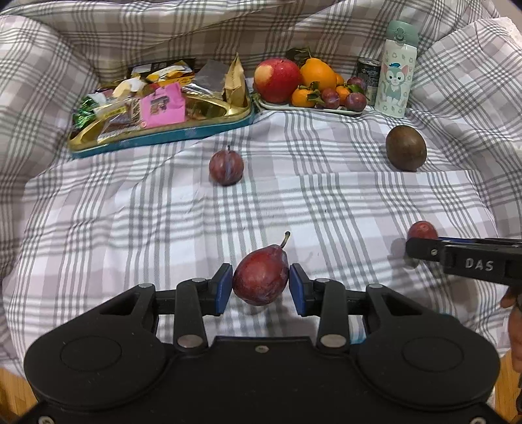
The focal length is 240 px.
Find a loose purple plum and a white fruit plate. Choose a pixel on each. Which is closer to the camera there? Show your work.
Loose purple plum: pixel (226, 165), depth ~ 25.8 cm
White fruit plate: pixel (339, 111), depth ~ 36.3 cm
Compare the depths: 25.8 < 36.3
Closer: loose purple plum
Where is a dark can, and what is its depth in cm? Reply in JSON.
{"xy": [369, 77], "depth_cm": 39.2}
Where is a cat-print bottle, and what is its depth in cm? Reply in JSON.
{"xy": [395, 70], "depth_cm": 33.3}
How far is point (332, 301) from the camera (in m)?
0.08
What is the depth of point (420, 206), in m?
0.27
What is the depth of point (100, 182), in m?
0.27
